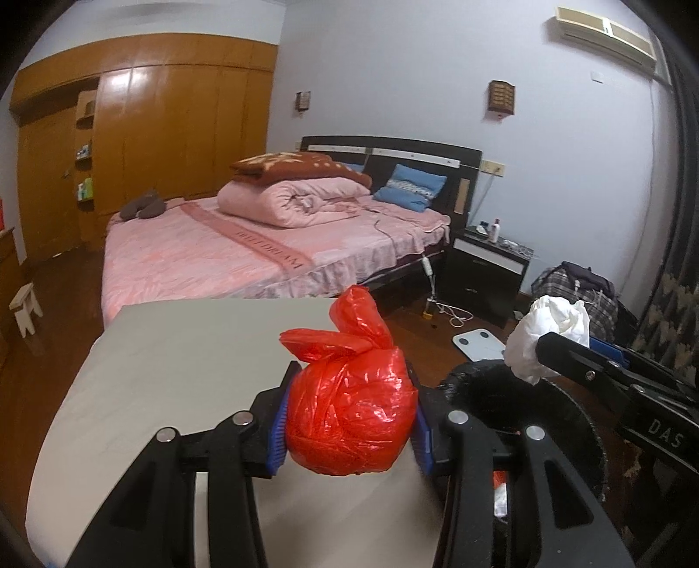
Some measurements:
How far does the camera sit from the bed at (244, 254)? 0.915 meters
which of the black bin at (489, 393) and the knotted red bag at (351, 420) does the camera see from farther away the black bin
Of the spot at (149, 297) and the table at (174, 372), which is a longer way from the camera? the spot at (149, 297)
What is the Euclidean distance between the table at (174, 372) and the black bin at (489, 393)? 0.524 meters
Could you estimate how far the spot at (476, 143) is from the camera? 1.508 meters
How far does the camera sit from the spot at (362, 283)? 1.212 meters
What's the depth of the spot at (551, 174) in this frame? 1.230 meters
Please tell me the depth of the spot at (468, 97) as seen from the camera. 1.386 meters
